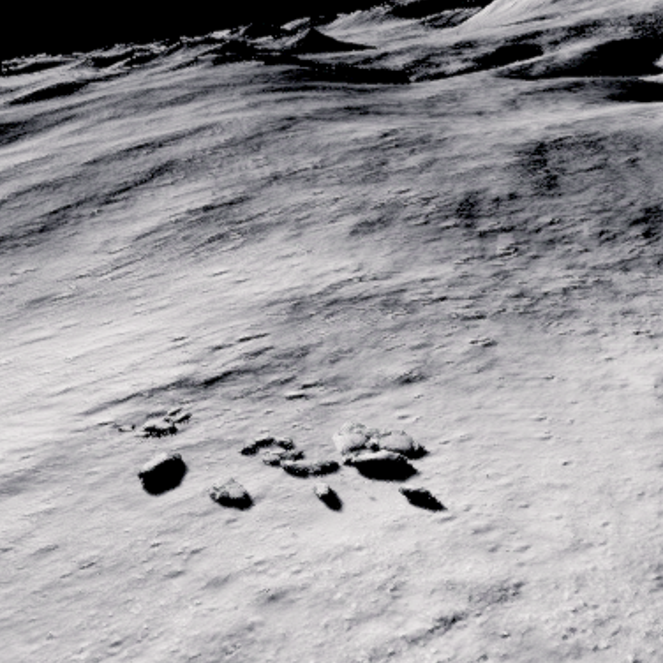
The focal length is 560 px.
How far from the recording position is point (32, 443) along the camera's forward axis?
17056mm

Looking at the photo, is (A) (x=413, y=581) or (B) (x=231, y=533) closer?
(A) (x=413, y=581)

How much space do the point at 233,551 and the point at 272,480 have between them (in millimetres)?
2870

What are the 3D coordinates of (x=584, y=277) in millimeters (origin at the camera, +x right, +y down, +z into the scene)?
(13085, -2961, 31006)

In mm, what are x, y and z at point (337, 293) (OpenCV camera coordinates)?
(154, -2039, 29118)

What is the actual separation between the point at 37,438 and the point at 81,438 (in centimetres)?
155

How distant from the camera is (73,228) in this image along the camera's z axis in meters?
54.4

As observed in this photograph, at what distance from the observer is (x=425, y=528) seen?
12.3m

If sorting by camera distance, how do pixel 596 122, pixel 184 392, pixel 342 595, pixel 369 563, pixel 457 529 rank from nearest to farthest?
pixel 342 595 < pixel 369 563 < pixel 457 529 < pixel 184 392 < pixel 596 122

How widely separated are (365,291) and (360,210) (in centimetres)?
1757

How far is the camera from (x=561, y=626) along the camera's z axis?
963 cm

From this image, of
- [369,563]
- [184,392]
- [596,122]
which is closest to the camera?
[369,563]

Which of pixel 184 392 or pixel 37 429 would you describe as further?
pixel 184 392

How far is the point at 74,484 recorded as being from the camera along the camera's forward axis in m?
14.5

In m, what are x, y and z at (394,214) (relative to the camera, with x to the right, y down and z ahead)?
(4.53, -9.07, 43.16)

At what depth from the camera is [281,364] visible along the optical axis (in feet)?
72.6

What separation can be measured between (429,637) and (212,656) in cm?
345

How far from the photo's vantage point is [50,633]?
31.7 feet

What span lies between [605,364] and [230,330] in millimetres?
15077

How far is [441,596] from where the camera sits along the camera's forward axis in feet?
33.8

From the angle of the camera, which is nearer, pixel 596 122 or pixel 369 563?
pixel 369 563

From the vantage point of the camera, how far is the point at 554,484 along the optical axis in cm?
1388

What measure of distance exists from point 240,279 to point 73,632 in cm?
2562
